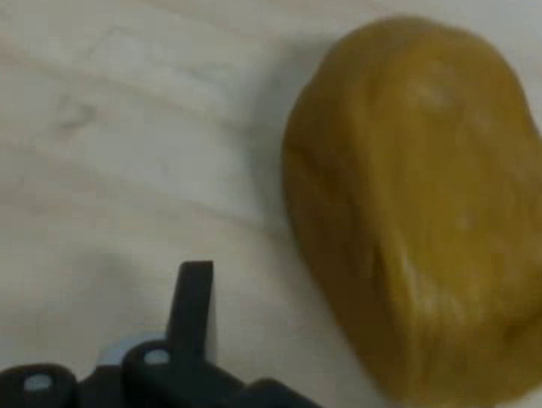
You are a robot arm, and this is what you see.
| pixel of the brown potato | 431,231 |
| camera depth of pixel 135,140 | 23 centimeters |
